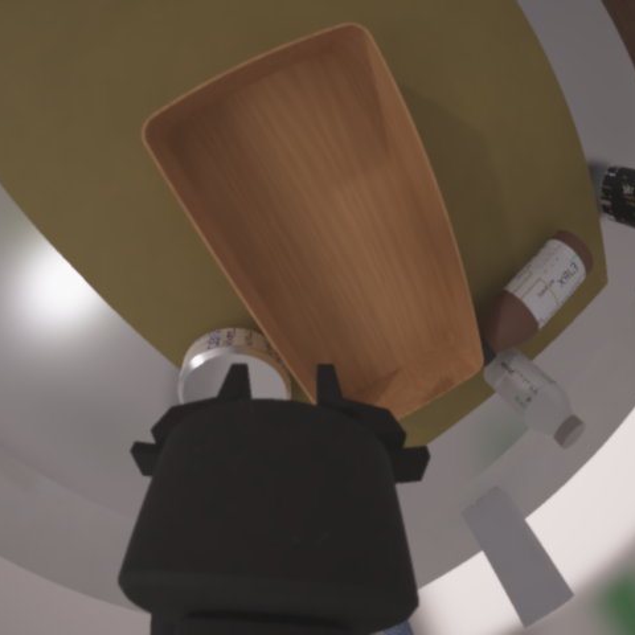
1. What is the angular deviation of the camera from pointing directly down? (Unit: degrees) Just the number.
28
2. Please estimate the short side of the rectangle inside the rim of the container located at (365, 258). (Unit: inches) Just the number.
5.0
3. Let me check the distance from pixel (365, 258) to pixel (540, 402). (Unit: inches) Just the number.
8.0
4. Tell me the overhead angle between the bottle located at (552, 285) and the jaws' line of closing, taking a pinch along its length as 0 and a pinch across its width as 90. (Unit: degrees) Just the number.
43
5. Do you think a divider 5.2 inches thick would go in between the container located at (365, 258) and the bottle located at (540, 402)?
Nope
